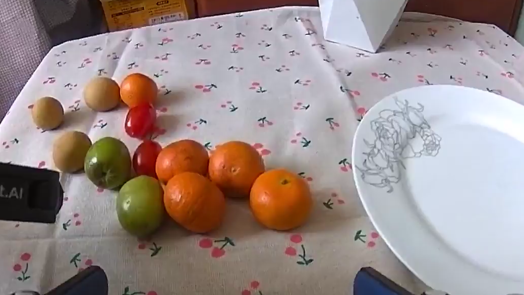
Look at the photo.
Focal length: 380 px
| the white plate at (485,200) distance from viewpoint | 19.7 cm |
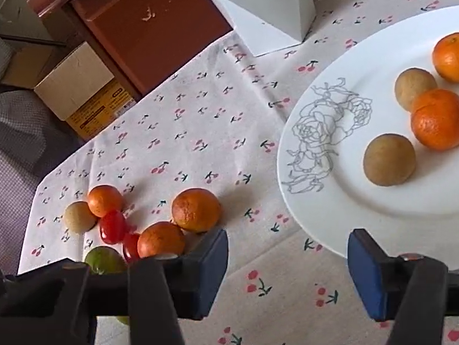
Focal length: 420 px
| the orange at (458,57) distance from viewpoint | 23.2 cm |
